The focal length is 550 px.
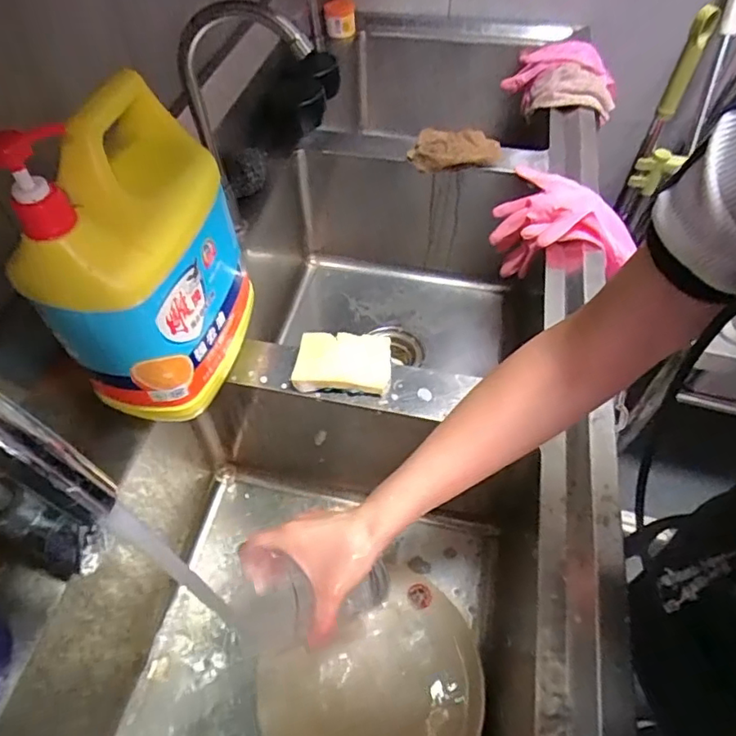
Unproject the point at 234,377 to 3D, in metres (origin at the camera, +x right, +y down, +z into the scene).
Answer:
(-0.155, 0.010, 0.632)

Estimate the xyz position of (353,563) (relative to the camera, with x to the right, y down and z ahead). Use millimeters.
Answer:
(-12, 162, 463)

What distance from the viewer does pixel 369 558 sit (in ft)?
1.517

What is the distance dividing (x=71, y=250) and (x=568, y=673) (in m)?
0.507

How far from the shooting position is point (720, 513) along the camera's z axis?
1.673ft

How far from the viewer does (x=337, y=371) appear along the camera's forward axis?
613 millimetres

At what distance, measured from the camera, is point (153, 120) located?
476mm

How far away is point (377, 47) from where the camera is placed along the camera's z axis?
1.220 meters

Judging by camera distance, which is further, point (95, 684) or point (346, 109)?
point (346, 109)

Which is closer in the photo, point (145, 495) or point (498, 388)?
point (498, 388)

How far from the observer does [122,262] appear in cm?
42.2

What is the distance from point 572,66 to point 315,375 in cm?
84.2

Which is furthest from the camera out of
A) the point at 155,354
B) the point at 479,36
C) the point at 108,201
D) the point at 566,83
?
the point at 479,36

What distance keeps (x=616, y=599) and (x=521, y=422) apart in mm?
185

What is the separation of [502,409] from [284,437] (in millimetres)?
377

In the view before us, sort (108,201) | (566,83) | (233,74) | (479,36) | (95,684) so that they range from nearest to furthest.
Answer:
(108,201) < (95,684) < (233,74) < (566,83) < (479,36)

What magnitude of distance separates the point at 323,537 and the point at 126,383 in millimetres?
232

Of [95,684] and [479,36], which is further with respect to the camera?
[479,36]

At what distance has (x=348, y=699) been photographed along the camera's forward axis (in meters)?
0.641

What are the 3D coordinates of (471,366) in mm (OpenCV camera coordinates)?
(186, -3, 996)

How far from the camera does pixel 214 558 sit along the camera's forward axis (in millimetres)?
757

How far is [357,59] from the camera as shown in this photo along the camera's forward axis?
1255mm

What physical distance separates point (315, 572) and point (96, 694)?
0.328 m
